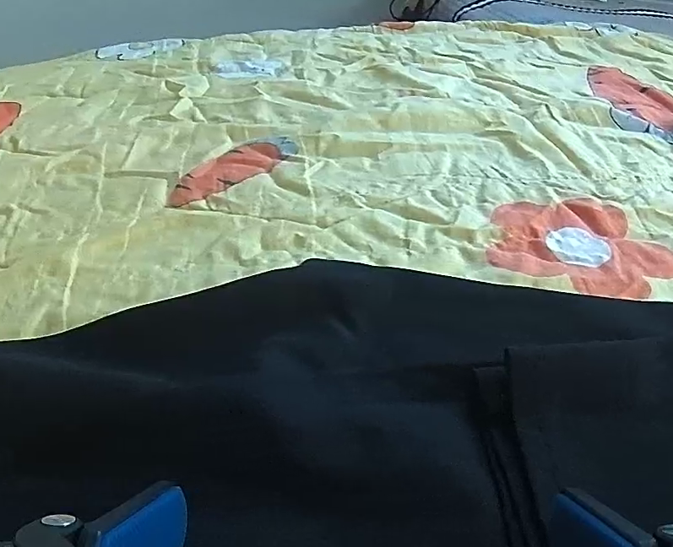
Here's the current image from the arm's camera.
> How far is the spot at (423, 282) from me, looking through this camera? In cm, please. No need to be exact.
~25 centimeters.
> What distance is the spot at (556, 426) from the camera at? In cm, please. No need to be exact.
~19 centimeters.
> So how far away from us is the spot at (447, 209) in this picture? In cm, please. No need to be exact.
~33 centimeters.
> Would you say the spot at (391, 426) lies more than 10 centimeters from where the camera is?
Yes.
